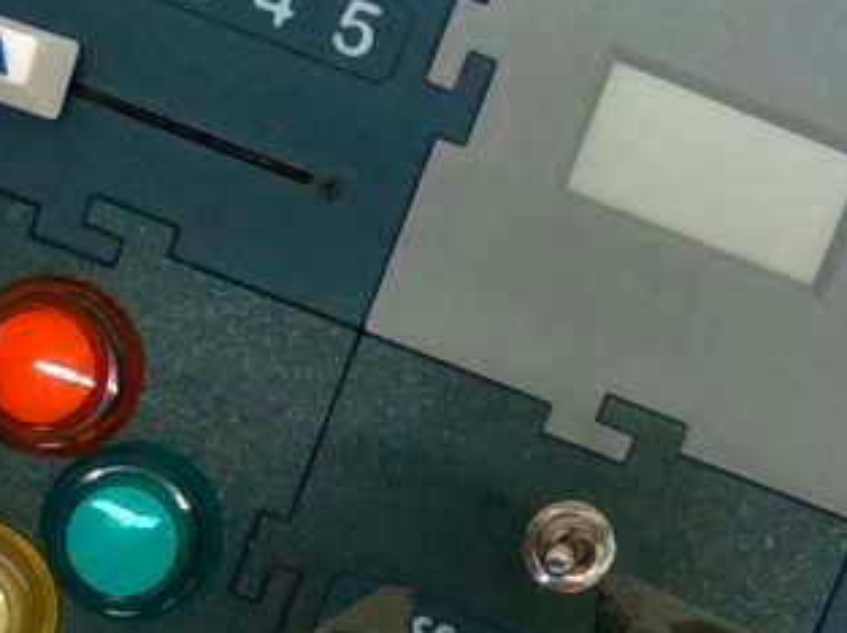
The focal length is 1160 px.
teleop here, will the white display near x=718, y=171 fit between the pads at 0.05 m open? Yes.
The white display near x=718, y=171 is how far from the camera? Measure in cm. I'd say 21.0 cm.
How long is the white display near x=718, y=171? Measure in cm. Maybe 4.9 cm.
